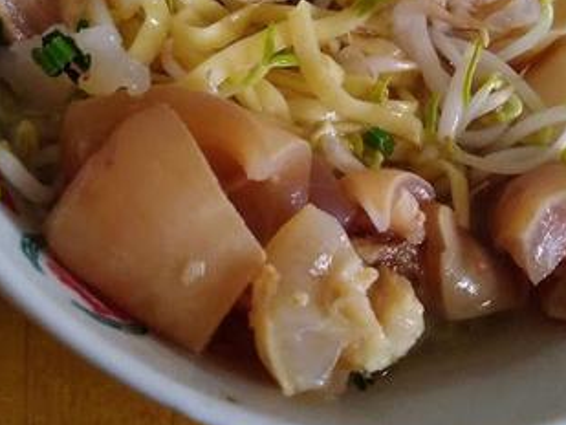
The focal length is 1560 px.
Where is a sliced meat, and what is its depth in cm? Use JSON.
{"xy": [156, 229], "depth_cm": 31.8}
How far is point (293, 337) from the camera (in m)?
0.320
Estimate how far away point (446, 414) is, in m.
0.321
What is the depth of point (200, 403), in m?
0.297
